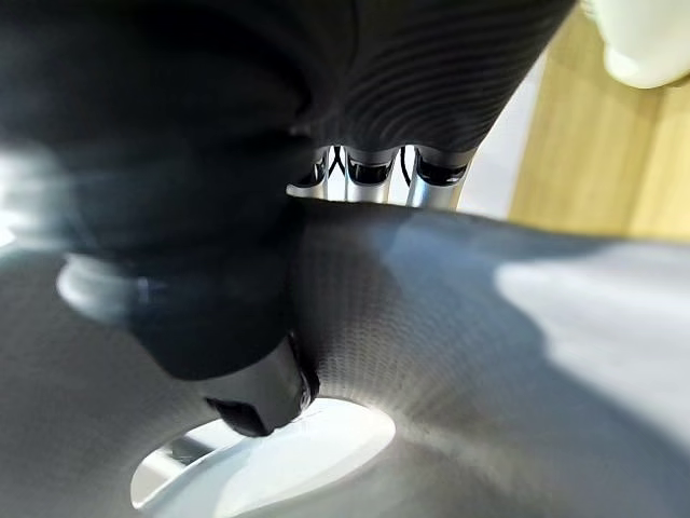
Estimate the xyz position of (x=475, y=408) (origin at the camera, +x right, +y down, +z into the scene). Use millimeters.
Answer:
(28, 27, 64)

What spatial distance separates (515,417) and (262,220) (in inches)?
2.25

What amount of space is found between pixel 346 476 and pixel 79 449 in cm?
6.6

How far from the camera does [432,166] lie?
10.8 cm

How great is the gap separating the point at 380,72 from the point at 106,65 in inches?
1.62

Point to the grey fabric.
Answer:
(452, 346)

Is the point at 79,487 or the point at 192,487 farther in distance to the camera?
the point at 192,487

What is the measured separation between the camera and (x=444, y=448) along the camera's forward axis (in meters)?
0.075

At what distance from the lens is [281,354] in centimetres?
6.8

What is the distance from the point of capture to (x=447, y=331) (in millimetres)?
63

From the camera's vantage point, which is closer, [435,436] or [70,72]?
[70,72]

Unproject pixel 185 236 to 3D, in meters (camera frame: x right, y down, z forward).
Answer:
(-0.023, -0.005, 0.049)

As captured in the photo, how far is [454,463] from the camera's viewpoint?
7.3 cm

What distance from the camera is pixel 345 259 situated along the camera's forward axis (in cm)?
6.4

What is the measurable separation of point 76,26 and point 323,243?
44 millimetres

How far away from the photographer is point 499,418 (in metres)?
0.061

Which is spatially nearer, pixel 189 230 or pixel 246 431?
pixel 189 230

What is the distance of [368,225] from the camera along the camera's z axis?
0.207 feet
